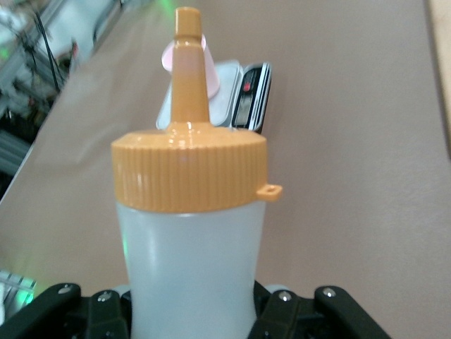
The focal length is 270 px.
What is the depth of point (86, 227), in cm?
49.7
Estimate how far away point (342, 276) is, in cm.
30.1
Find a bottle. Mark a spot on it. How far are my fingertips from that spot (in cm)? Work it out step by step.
Where the fingertips would meet: at (209, 270), depth: about 16.4 cm
Bottle: at (193, 191), depth: about 9.0 cm
Ahead = object depth - fingertip depth = 9.0 - 16.4 = -7.4 cm
Right of the fingertips: about 0.0 cm
Down from the fingertips: about -5.3 cm
Distance = sqrt(ahead^2 + right^2 + down^2) = sqrt((-7.4)^2 + 0.0^2 + (-5.3)^2) = 9.1 cm
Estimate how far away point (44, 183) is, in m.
0.615
